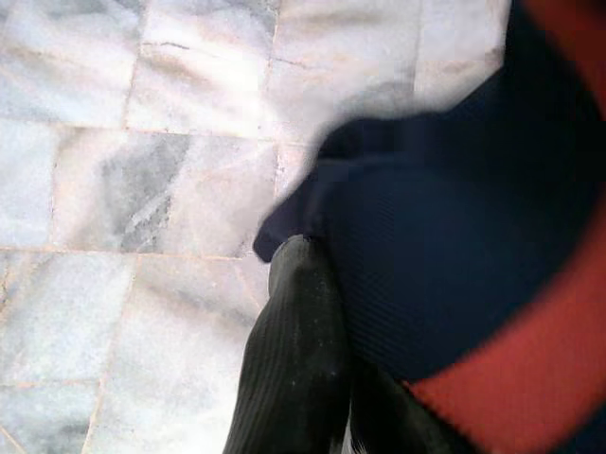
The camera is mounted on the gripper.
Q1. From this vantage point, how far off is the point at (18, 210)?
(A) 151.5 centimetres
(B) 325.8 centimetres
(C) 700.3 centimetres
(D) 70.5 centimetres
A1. (D) 70.5 centimetres

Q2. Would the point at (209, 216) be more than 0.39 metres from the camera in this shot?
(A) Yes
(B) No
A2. (A) Yes

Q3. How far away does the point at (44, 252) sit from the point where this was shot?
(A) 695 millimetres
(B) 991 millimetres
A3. (A) 695 millimetres

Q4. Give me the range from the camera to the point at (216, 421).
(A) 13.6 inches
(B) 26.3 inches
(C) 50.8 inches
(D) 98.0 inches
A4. (B) 26.3 inches

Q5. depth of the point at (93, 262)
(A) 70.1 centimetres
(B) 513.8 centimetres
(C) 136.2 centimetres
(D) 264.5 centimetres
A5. (A) 70.1 centimetres

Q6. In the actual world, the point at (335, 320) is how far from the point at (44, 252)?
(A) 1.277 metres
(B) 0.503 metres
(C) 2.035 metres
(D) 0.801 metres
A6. (D) 0.801 metres

